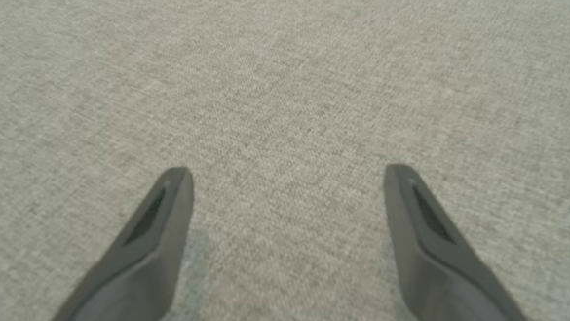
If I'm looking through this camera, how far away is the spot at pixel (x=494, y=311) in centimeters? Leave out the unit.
7.4
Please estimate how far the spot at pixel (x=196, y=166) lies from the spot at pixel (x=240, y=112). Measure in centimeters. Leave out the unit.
2.5
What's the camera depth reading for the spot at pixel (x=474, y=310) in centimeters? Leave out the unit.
7.5
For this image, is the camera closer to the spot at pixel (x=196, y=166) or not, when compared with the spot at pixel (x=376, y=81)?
yes
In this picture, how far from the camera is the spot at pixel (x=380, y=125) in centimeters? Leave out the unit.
14.1
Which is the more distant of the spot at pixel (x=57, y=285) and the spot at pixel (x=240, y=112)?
spot at pixel (x=240, y=112)
